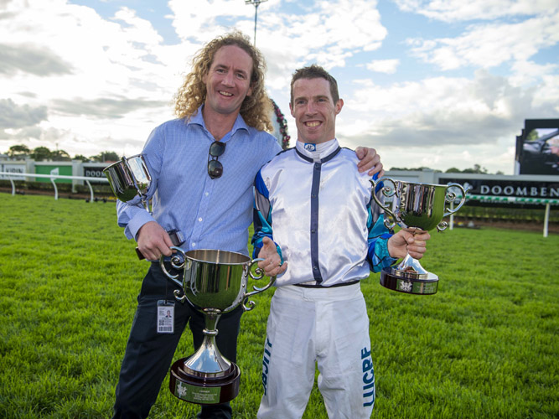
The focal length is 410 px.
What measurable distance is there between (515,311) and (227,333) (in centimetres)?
451

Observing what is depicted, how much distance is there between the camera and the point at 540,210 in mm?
21885

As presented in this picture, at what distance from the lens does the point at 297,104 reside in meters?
2.18

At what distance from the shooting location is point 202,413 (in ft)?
7.78

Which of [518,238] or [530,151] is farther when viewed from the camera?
[530,151]

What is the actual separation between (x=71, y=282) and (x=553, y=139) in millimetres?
42122

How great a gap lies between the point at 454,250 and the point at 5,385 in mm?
9441

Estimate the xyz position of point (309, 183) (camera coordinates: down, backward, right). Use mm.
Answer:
(-131, -2113, 154)

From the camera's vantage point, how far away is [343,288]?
205 centimetres

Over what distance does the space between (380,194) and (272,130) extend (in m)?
0.91

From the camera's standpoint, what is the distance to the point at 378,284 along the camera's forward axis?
6030mm

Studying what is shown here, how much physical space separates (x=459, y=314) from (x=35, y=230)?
8562mm

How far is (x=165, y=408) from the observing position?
8.74ft

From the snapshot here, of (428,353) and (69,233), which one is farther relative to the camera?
(69,233)

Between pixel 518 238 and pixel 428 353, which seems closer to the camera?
pixel 428 353

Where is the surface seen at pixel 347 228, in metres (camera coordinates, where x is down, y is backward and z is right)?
(0.09, -2.07, 0.34)

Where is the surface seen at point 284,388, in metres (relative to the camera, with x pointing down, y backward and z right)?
(0.87, -2.00, 0.02)

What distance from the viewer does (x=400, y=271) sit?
85.6 inches

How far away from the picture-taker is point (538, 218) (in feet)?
70.6

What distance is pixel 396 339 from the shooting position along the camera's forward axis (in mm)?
3937

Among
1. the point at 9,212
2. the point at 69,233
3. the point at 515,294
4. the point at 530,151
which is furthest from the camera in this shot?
the point at 530,151

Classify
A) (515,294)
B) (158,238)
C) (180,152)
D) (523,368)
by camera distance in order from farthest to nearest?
1. (515,294)
2. (523,368)
3. (180,152)
4. (158,238)

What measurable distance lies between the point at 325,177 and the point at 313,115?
1.08 ft
